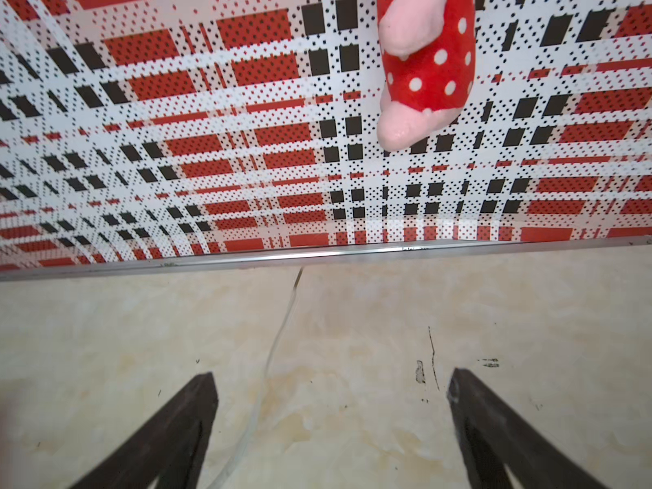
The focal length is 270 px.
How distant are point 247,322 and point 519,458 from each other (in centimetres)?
35.6

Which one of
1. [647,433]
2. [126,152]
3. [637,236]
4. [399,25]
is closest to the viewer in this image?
[399,25]

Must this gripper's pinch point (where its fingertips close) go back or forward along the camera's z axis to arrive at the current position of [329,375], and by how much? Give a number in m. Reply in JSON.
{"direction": "forward", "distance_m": 0.223}

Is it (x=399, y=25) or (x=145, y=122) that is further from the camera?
(x=145, y=122)

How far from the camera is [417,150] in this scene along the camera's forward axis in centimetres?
33.7

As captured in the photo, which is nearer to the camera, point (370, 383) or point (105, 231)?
point (370, 383)

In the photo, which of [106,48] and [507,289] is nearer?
[106,48]

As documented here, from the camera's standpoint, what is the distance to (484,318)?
341 mm

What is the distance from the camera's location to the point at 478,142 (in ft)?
1.064

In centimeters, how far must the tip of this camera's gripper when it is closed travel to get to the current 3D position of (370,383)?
23.8

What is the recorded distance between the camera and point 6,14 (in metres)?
0.251

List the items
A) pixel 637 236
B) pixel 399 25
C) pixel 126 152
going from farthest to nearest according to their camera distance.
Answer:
1. pixel 637 236
2. pixel 126 152
3. pixel 399 25

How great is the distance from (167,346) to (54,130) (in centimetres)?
28.3

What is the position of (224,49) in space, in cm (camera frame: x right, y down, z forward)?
(-10.0, -17.9, 26.7)

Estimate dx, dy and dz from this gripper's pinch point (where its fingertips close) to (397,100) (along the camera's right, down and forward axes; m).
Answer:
(0.050, -0.145, 0.099)

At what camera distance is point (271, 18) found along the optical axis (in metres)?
0.249

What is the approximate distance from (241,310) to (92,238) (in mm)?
294

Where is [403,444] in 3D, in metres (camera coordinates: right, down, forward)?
(0.075, 0.181, 0.268)

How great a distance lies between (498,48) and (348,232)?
273 mm

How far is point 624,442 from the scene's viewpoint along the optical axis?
24.7 cm

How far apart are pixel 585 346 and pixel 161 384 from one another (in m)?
0.491

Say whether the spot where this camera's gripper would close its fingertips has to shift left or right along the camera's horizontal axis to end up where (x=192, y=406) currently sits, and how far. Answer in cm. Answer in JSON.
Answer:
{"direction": "left", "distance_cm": 4.2}

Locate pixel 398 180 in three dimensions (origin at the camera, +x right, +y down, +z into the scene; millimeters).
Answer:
(99, -81, 369)

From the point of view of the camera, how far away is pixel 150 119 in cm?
31.9

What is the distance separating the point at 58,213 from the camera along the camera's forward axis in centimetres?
42.2

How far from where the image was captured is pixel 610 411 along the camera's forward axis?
0.263m

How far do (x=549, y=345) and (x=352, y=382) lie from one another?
0.226m
